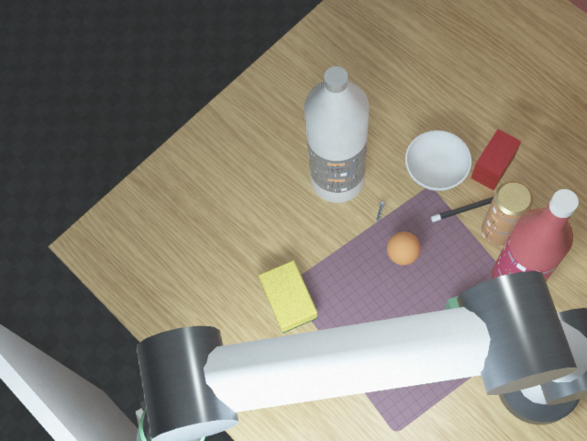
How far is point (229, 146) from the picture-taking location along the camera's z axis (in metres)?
1.381

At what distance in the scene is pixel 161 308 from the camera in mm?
1287

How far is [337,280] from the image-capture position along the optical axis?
1.285 meters

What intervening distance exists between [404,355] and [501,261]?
0.448m

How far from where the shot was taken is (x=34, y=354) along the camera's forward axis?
1472 millimetres

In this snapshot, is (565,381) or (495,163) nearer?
(565,381)

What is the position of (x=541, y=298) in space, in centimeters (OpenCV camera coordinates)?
(23.5, 7.3, 79.1)

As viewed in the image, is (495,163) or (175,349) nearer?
(175,349)

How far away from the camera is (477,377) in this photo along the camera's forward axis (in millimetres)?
1222

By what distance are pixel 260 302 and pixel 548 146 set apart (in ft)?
1.733

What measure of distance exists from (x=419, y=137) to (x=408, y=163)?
4.7 centimetres

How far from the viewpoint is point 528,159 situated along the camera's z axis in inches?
52.86

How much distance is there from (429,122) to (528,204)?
0.881ft

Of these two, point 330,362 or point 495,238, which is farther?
point 495,238

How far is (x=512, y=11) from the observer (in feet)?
4.741

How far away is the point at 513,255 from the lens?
1129 mm

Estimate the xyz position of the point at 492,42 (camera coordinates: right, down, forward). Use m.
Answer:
(0.340, -0.302, 1.425)

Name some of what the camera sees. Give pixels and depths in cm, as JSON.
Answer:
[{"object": "sponge", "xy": [288, 296], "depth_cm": 124.4}, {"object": "block", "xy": [495, 159], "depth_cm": 128.2}, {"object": "bottle", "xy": [539, 238], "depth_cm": 106.0}, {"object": "pencil", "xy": [461, 209], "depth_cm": 130.6}]
